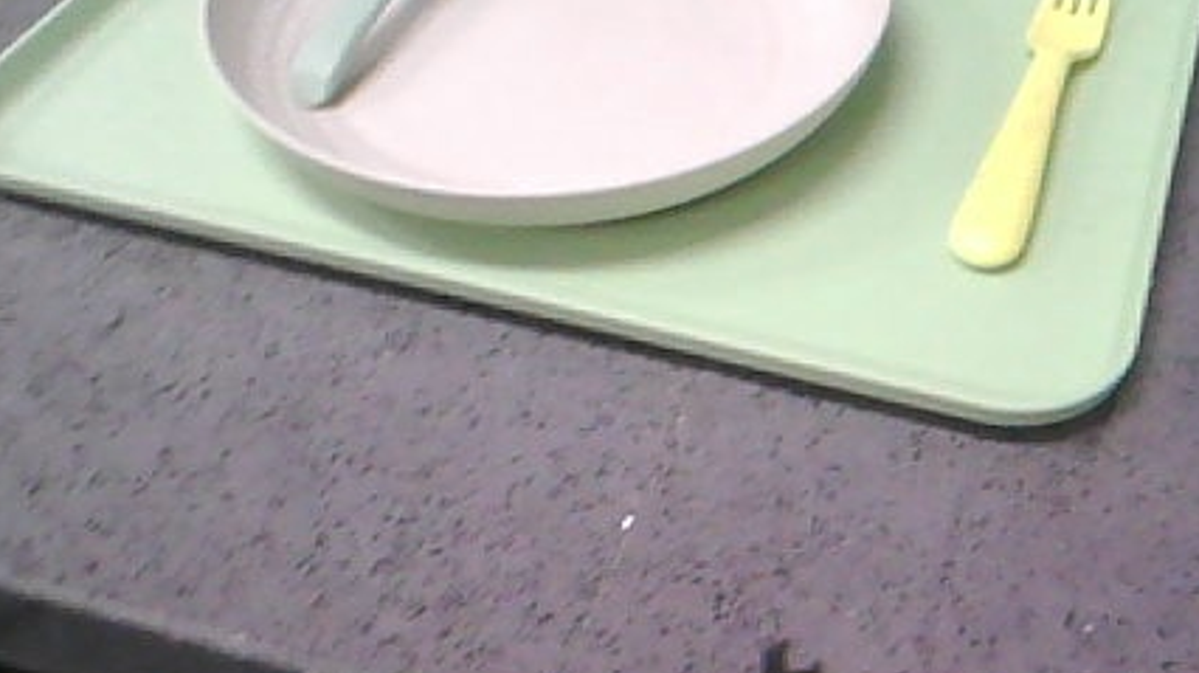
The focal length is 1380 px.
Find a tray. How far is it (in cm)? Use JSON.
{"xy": [809, 274], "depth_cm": 40.4}
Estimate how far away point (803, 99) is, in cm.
45.2
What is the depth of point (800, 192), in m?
0.429
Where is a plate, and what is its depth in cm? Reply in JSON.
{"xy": [685, 7], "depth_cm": 49.2}
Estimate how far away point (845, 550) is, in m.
0.342
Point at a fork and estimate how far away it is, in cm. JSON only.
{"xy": [997, 212], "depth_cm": 41.6}
